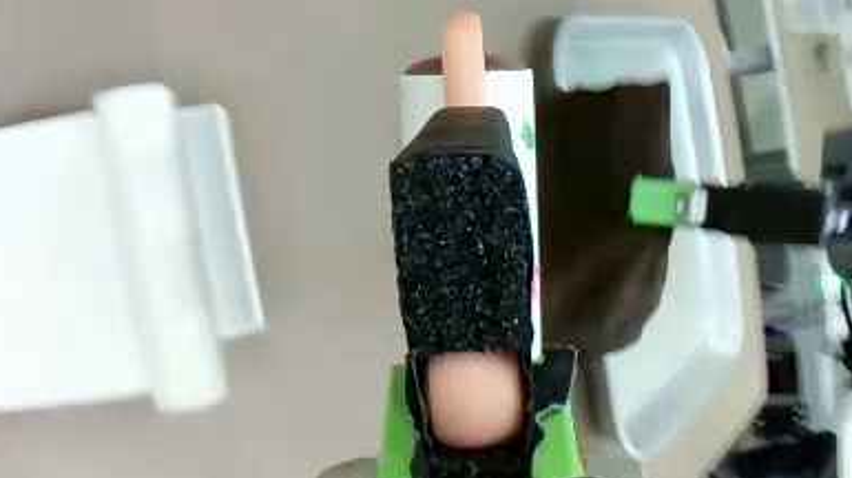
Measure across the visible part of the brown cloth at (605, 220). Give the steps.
Actual span ≈ 14.7 cm
Endpoints: (601, 91), (610, 350)
Span in the image = √((610 − 601)² + (350 − 91)²) = 259 px
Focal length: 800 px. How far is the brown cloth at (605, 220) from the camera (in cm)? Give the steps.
Depth = focal length × actual span ÷ span in the image = 800 × 14.7 ÷ 259 = 45.4 cm
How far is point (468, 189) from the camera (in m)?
0.108
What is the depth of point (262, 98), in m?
0.401
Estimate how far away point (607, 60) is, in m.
0.679
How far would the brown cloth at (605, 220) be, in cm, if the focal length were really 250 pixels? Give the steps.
Depth = focal length × actual span ÷ span in the image = 250 × 14.7 ÷ 259 = 14.2 cm
